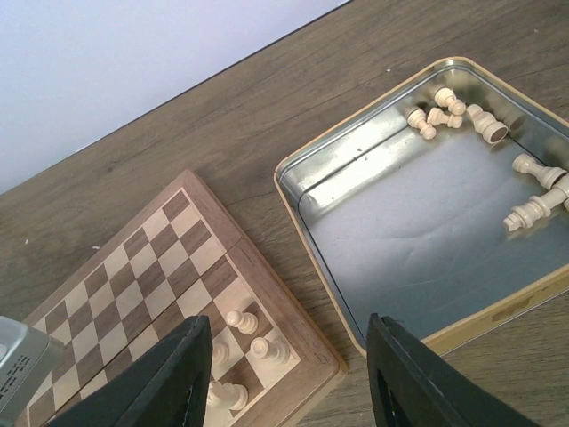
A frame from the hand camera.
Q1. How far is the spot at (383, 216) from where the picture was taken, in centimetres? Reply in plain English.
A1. The spot at (383, 216) sits 29.6 cm from the camera.

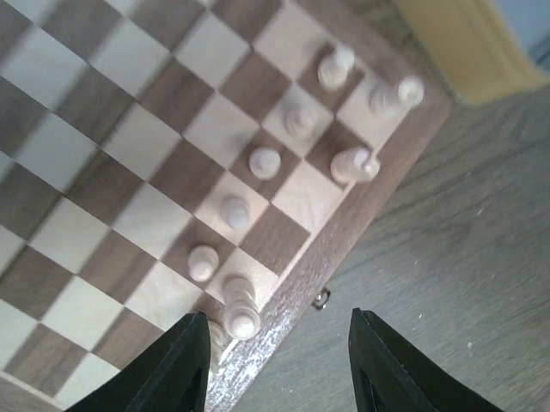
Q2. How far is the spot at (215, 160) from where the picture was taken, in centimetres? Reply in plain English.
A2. The spot at (215, 160) sits 18.2 cm from the camera.

